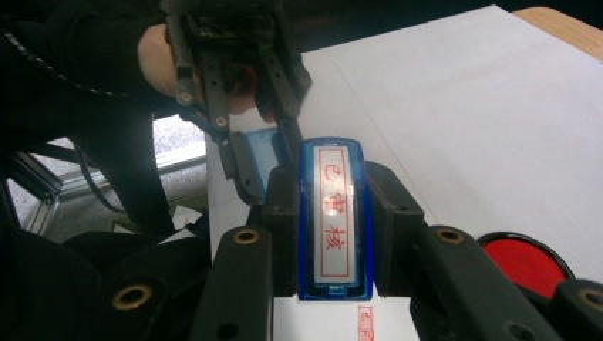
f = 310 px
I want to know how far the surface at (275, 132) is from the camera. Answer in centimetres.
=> 18.2 centimetres or so.
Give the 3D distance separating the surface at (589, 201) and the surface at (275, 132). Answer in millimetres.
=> 279 millimetres
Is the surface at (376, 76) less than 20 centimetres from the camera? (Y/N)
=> N
